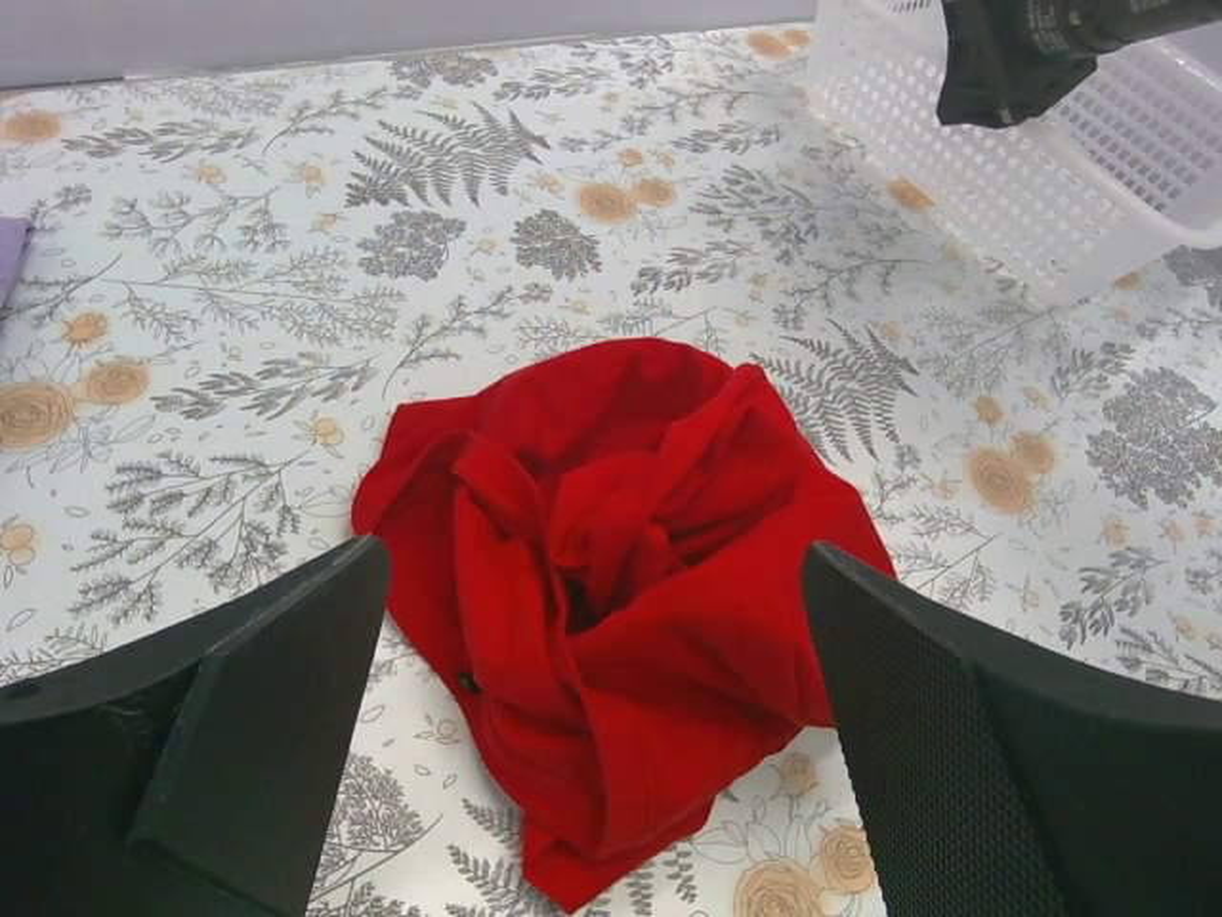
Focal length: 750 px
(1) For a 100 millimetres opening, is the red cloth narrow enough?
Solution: nope
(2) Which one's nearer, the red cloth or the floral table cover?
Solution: the red cloth
